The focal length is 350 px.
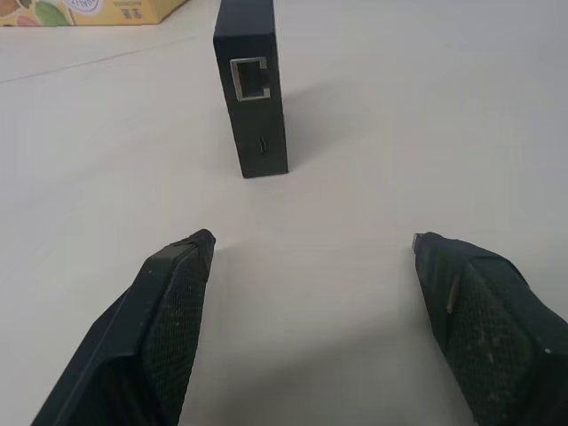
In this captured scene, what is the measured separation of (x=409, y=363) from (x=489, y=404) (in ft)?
0.07

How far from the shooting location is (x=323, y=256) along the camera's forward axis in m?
0.11

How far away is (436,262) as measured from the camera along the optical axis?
0.09 meters

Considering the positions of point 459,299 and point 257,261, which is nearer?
point 459,299

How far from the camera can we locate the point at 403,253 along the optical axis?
0.361 feet

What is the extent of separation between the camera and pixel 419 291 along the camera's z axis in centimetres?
10.1

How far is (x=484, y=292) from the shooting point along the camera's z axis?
66mm

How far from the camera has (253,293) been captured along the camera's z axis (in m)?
0.11

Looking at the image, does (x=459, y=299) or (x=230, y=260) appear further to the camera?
(x=230, y=260)

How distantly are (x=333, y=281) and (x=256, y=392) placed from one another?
0.04 m

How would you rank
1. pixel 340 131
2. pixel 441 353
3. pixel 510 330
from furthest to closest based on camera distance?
pixel 340 131
pixel 441 353
pixel 510 330

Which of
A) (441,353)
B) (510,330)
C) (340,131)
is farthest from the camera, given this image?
(340,131)

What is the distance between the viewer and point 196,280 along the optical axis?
0.09 m

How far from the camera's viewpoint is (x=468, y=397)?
71 millimetres

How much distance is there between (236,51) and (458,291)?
0.09m

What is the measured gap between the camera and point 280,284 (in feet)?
0.35

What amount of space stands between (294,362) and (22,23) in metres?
0.39

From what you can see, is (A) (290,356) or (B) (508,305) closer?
(B) (508,305)

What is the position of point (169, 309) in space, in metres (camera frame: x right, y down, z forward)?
(-0.022, 0.018, 0.067)

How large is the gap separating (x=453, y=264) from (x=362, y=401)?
0.127ft

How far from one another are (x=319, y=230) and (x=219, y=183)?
0.05 meters

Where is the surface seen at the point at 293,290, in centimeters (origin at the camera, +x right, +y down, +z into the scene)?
(0.3, 2.3, 10.5)

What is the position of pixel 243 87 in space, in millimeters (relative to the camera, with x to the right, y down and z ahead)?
(-13, -41, 113)
